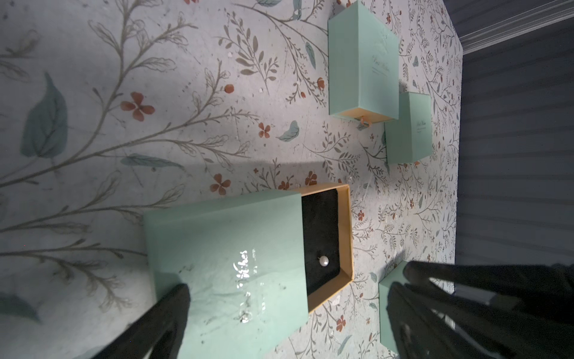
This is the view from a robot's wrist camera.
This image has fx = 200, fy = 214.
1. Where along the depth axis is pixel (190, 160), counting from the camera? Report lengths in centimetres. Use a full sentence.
In camera coordinates, pixel (190, 160) has a depth of 12.7 cm.
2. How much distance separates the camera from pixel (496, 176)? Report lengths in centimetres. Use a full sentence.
Pixel (496, 176) appears at a camera distance of 58.1 cm.
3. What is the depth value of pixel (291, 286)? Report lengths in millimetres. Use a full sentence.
In this image, the depth of pixel (291, 286) is roughly 132 mm.
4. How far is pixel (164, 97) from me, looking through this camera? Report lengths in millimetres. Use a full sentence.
Looking through the camera, pixel (164, 97) is about 117 mm away.
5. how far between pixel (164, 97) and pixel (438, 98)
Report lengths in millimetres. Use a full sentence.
A straight line from pixel (164, 97) to pixel (438, 98) would be 571 mm long.
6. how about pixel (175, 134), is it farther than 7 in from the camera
no
